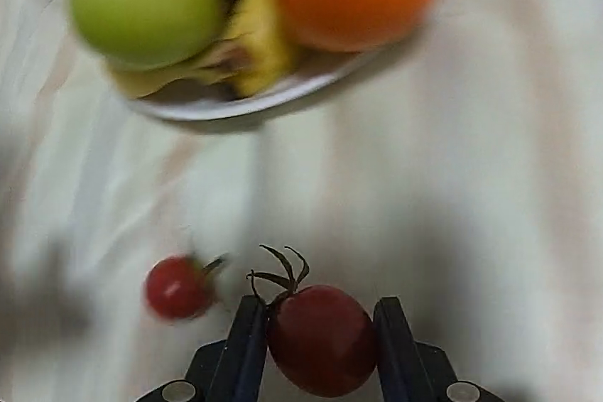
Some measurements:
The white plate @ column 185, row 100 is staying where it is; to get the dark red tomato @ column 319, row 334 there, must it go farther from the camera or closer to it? Farther.
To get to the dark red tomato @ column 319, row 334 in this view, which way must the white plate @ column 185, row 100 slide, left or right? Right.
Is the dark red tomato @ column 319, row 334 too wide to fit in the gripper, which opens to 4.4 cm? No.
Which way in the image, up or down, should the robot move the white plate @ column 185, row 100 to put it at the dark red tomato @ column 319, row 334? Down.
